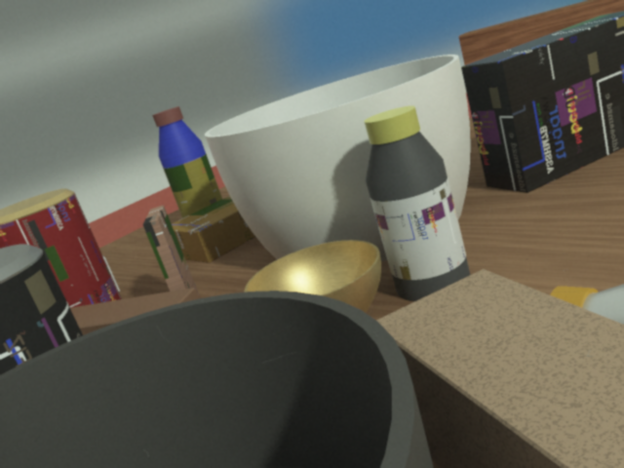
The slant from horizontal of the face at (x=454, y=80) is 90°.
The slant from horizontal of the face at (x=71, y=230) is 90°.
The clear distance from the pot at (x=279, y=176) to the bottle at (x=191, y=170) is 102 mm.
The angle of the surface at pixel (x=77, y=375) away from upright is 2°.
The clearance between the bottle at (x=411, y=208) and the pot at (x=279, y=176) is 17 mm.
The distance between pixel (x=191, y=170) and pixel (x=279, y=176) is 249 mm.
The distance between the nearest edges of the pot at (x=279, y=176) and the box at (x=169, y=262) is 49 mm.
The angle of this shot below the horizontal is 17°.
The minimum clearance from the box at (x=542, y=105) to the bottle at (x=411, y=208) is 127 mm.
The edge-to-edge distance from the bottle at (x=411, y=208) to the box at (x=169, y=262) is 151 mm.
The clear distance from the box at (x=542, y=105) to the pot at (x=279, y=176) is 9 mm.
